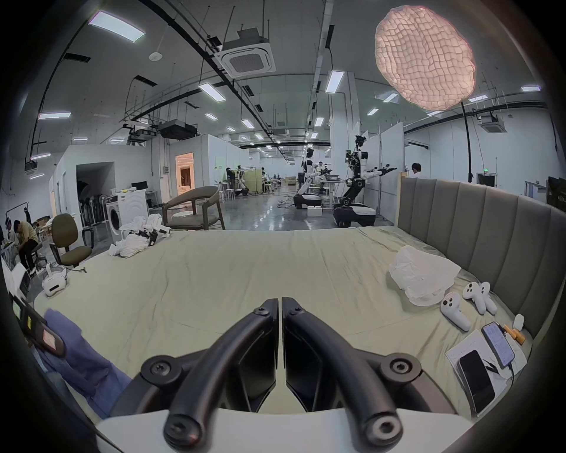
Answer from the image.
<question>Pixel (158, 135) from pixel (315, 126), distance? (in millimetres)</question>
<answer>7144mm</answer>
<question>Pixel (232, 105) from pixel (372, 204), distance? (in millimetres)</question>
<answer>6661mm</answer>
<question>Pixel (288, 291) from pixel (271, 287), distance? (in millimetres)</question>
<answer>53mm</answer>
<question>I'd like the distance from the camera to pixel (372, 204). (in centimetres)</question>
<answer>356.1cm</answer>
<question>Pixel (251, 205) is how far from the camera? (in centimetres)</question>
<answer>512.5cm</answer>
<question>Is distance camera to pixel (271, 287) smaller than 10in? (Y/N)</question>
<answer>N</answer>
